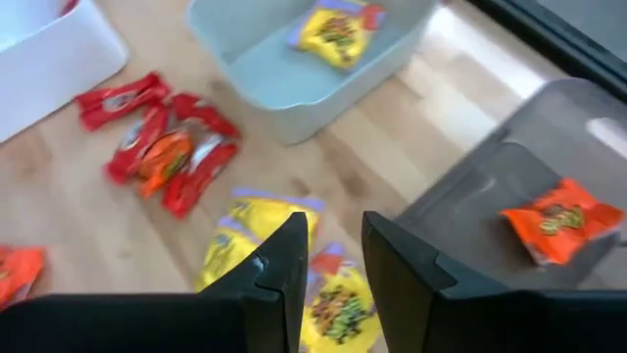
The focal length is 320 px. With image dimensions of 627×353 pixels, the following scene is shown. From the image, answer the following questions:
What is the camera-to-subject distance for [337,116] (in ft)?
1.02

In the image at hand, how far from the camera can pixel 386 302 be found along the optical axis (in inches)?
3.30

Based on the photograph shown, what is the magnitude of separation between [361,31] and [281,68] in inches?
3.58

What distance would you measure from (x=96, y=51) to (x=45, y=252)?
0.636 ft

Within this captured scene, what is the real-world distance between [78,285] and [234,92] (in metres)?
0.22

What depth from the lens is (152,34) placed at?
0.36 m

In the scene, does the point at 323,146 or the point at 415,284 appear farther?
the point at 323,146

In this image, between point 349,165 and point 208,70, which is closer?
point 349,165

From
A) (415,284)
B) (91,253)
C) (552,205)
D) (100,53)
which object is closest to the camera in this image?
(415,284)

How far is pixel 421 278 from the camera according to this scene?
6.5 centimetres

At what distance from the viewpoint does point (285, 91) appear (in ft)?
1.06

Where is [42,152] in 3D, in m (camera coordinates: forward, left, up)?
(0.319, 0.272, 0.022)

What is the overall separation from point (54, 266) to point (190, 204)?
0.434ft

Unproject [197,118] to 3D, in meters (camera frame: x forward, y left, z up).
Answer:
(0.299, 0.108, 0.053)

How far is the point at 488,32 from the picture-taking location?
33.6cm

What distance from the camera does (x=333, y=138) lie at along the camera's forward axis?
1.001 ft

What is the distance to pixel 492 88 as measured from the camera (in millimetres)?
313
